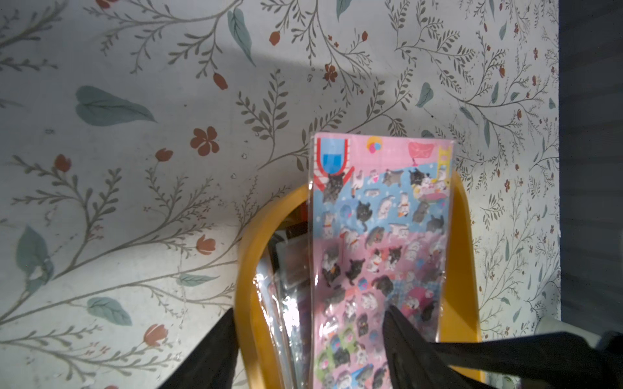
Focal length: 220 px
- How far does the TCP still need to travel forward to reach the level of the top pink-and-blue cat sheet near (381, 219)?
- 2.9 cm
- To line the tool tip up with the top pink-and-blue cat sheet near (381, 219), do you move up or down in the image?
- Up
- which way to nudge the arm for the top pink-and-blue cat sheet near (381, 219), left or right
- Right
